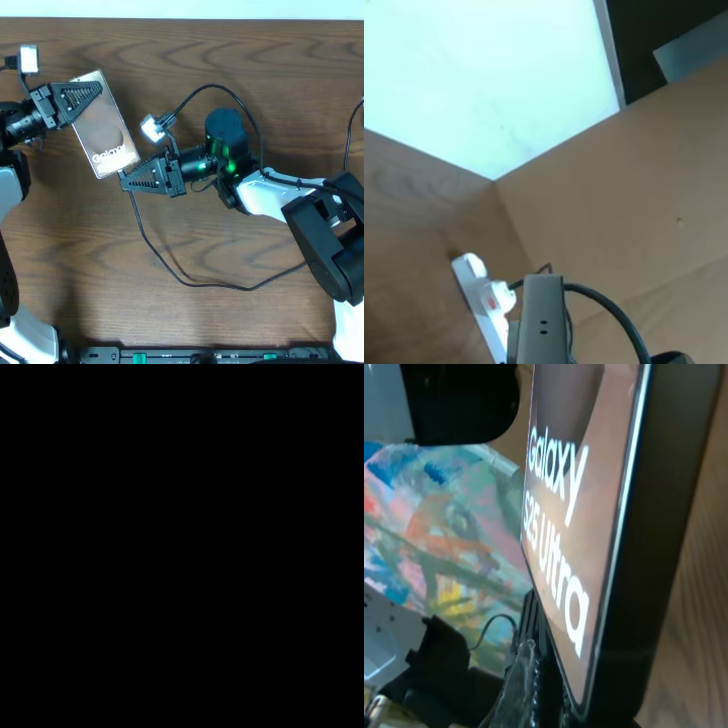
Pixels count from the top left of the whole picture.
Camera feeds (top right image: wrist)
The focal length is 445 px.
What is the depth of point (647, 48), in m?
1.055
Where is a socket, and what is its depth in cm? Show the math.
Pixel: (480, 289)
Edges: (473, 313), (515, 294)
Span in the image = √((515 − 473)² + (313 − 294)²) = 46 px
True span ≈ 7.0 cm
Distance from the camera = focal length × true span / span in the image = 445 × 7.0 / 46 = 67.7 cm
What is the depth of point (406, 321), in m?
0.500
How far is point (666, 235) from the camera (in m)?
1.010
